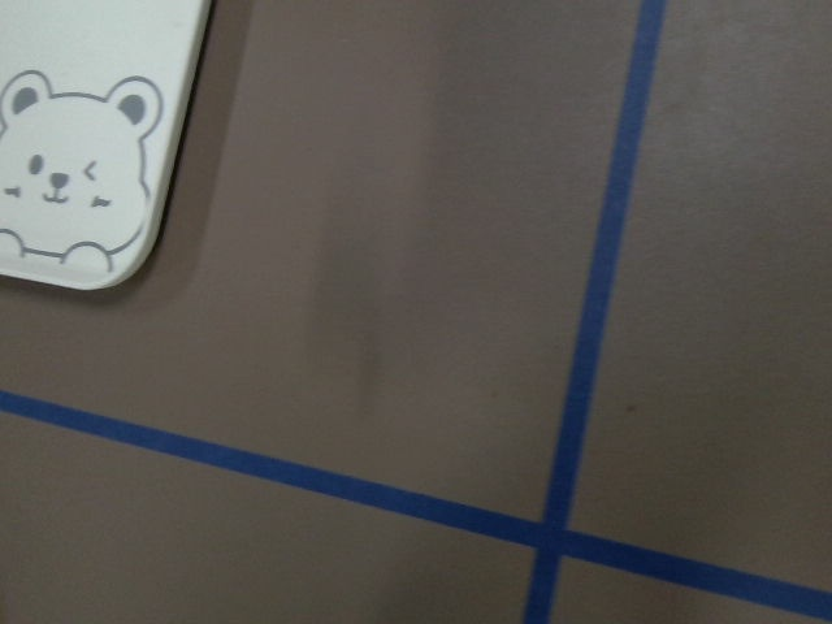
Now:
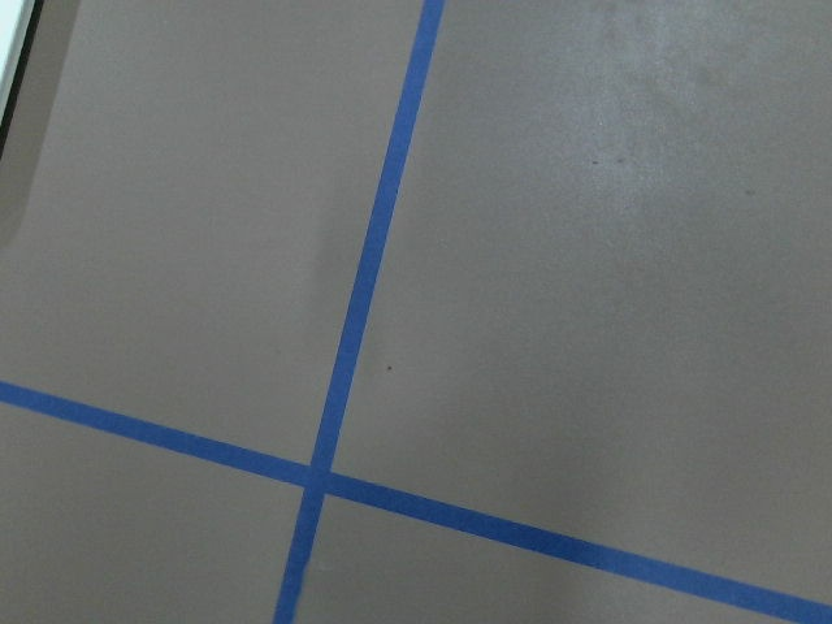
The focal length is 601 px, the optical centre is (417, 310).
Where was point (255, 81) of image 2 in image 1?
[449, 95]
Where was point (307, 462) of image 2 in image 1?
[538, 518]
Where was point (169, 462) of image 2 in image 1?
[377, 518]
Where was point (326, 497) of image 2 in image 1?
[562, 558]
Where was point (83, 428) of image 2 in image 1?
[278, 481]
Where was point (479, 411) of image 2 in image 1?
[745, 458]
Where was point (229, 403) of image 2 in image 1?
[442, 452]
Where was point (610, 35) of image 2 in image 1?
out of view
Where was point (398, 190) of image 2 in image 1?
[626, 206]
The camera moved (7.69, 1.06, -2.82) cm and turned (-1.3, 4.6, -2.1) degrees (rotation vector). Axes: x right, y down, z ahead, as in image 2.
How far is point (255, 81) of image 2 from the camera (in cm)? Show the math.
Same point in image 1: (449, 95)
Lens distortion: small
Corrected for the turn = (449, 95) rotated by (1.3, -4.6, 2.1) degrees = (409, 80)
Parallax in x = 409 − 255 = 154 px
Pixels from centre = 409 − 417 = -8 px
Depth = (focal length × move right − pixels from centre × move ahead) / parallax = (601 × 7.69 − (-8) × (-2.82)) / 154 = (4621.69 − 22.56) / 154 = 4599.13 / 154 = 29.9 cm
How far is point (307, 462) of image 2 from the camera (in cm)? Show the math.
Same point in image 1: (538, 518)
Lens distortion: small
Corrected for the turn = (538, 518) rotated by (1.3, -4.6, 2.1) degrees = (481, 504)
Parallax in x = 481 − 307 = 174 px
Pixels from centre = 481 − 417 = 64 px
Depth = (focal length × move right − pixels from centre × move ahead) / parallax = (601 × 7.69 − 64 × (-2.82)) / 174 = (4621.69 − (-180.48)) / 174 = 4802.17 / 174 = 27.6 cm
